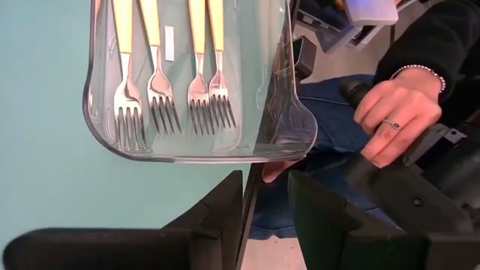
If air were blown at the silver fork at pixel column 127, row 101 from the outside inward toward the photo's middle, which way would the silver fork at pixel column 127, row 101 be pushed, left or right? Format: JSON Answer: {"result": "right"}
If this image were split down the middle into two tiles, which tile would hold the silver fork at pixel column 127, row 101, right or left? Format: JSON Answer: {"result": "left"}
